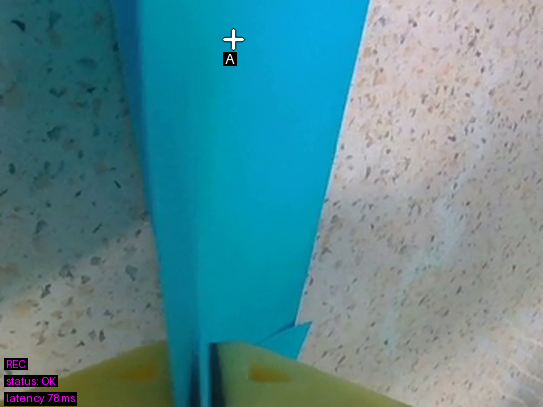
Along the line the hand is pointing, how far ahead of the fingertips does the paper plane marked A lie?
0.041 m
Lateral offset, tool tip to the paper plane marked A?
Right 0.005 m
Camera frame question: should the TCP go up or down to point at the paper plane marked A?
Up
